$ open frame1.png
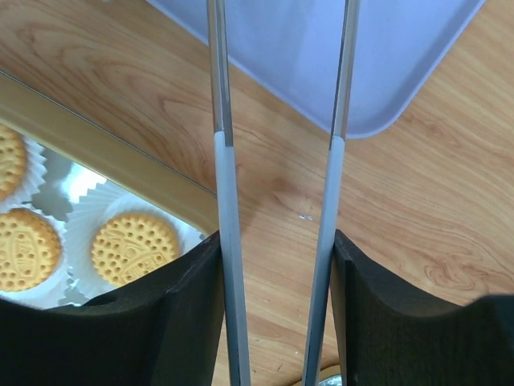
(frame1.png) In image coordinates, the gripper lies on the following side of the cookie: right.
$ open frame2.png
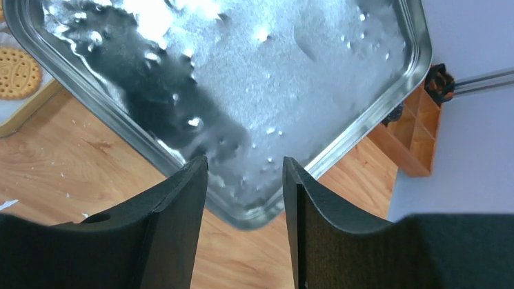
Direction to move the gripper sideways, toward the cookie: left.
